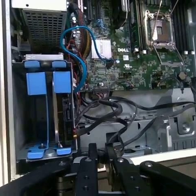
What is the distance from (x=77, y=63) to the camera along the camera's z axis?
26.4 cm

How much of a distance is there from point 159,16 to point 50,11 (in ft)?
1.042

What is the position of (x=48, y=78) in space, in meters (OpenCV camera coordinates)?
(-0.062, -0.024, 0.198)

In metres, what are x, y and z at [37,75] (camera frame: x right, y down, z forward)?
(-0.071, -0.026, 0.186)

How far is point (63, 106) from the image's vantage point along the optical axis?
0.196 m

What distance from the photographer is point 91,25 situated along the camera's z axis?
1.162 feet

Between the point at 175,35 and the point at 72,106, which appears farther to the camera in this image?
the point at 175,35

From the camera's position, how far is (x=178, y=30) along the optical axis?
41.7 cm

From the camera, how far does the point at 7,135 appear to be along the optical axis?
0.534ft

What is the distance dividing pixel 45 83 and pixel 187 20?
0.419 meters

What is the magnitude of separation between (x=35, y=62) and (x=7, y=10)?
62 millimetres

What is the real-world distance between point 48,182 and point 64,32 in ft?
0.677

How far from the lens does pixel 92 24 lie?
0.355 meters

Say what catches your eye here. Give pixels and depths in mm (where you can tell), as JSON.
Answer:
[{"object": "looping blue wire", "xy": [62, 41]}, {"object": "disk", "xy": [66, 116], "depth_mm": 196}]

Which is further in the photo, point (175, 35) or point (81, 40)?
point (175, 35)

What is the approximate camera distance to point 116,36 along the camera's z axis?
370mm

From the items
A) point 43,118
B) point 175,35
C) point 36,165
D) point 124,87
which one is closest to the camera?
point 36,165

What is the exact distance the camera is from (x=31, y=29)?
8.88 inches
